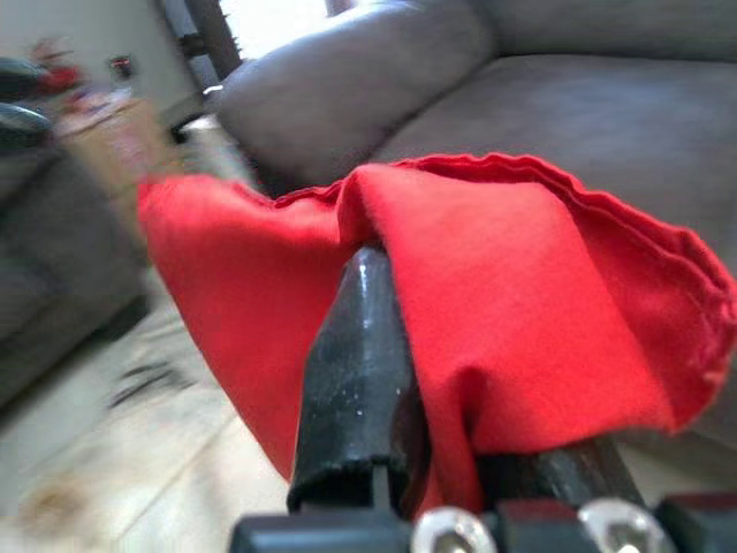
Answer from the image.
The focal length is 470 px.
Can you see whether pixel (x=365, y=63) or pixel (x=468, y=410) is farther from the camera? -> pixel (x=365, y=63)
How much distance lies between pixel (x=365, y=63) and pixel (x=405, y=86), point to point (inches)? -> about 3 in
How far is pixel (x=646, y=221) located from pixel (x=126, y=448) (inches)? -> about 43 in
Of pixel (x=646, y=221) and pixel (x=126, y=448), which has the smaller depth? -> pixel (x=646, y=221)
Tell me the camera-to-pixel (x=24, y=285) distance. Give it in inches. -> about 36 in
